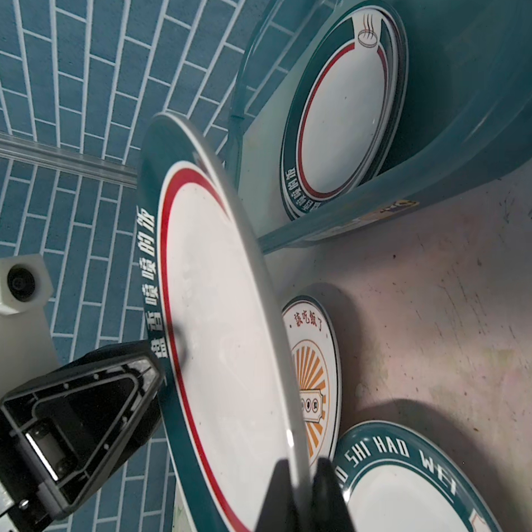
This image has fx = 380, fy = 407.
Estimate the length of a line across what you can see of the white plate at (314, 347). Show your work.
Actual size ≈ 13.4 cm
Edge pixels: (303, 296), (332, 453)
Apparent size = √((332 - 303)² + (453 - 296)²) = 160 px
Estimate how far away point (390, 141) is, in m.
0.28
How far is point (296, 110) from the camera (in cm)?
42.1
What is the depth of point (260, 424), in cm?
14.3
